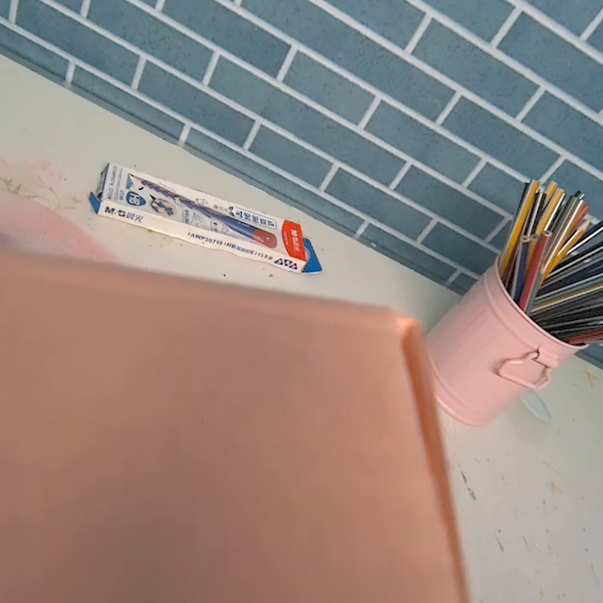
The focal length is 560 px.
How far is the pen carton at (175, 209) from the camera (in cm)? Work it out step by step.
True span ≈ 20.1 cm
Opposite edges: (99, 186), (314, 252)
Span in pixels = √((314 - 99)² + (252 - 186)²) = 225 px
Depth = focal length · true span / span in pixels = 560 · 20.1 / 225 = 50.0 cm
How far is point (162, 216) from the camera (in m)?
0.458
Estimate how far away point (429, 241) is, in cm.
63.7
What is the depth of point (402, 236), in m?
0.637
